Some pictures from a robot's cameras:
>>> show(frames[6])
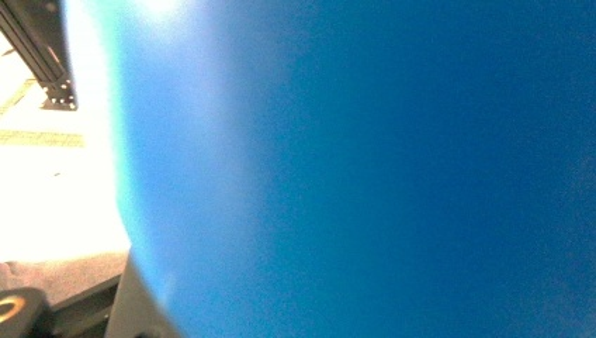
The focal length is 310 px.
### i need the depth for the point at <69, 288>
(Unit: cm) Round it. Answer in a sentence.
Its depth is about 33 cm.

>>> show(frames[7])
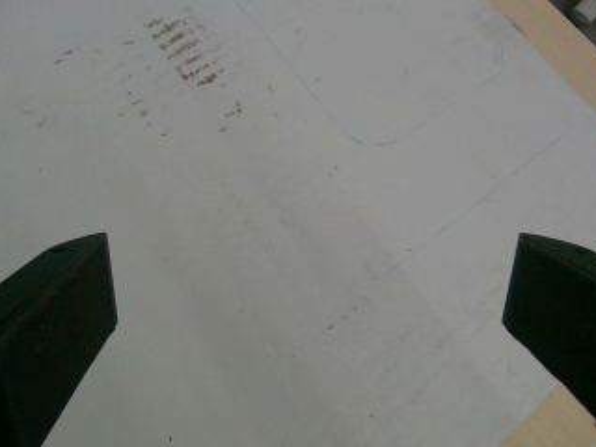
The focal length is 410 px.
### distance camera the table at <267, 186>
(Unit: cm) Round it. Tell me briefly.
Roughly 28 cm.

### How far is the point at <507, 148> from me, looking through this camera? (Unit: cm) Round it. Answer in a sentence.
It's about 33 cm away.

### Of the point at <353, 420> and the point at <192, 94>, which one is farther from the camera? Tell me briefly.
Farther: the point at <192, 94>

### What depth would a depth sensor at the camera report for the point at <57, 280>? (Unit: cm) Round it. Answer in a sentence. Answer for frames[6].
It's 34 cm away.

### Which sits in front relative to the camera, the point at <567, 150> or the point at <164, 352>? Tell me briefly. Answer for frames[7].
The point at <164, 352>, it seems.

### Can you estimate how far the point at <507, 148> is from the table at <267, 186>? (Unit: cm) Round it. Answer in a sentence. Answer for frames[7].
I get 20 cm.

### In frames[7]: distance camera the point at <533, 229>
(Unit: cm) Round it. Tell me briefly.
31 cm, roughly.

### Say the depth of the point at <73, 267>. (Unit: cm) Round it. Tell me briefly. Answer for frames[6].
Looks like 36 cm.

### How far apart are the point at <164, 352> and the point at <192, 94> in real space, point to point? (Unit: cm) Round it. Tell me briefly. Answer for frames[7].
About 18 cm.

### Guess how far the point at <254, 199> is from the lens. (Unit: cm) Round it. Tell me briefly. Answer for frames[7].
Around 28 cm.

